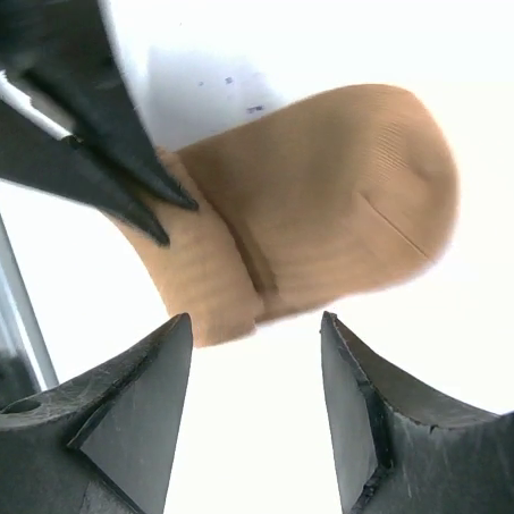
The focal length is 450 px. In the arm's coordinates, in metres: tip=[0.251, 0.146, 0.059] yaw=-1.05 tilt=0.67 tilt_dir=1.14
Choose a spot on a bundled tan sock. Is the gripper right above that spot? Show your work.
Bundled tan sock: pixel (327, 197)
Spot straight below the gripper: (299, 284)
Offset right in the picture ≈ 0.011 m
Offset up in the picture ≈ 0.037 m
Picture right, in the arm's axes = (cos(yaw), sin(yaw)) = (cos(-1.05), sin(-1.05)) = (0.498, -0.867)
Picture up, in the arm's axes = (-sin(yaw), cos(yaw)) = (0.867, 0.498)
Move = offset right × picture right + offset up × picture up = 0.011 × (0.498, -0.867) + 0.037 × (0.867, 0.498) = (0.038, 0.009) m
Target = tip + move = (0.251, 0.146) + (0.038, 0.009) = (0.289, 0.155) m
Length of the move = √(0.038² + 0.009²) = 0.039 m
Lined up (within 0.02 m)? 0.039 ≥ 0.02, so no
